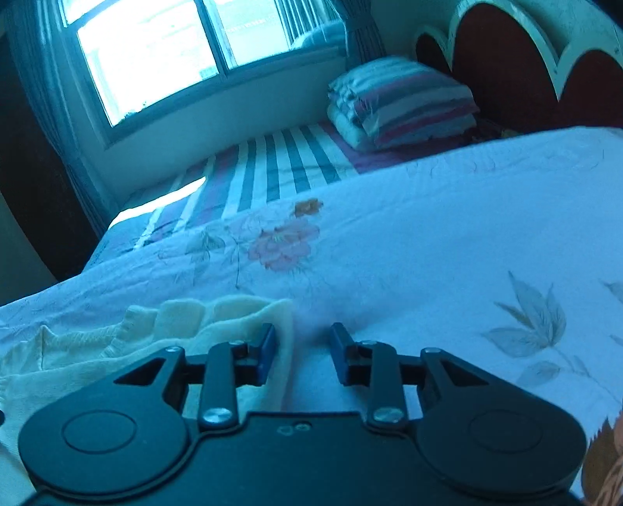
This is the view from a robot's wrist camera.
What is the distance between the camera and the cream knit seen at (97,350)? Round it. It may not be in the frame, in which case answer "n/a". Around 20cm
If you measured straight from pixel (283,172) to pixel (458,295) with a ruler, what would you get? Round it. Around 105cm
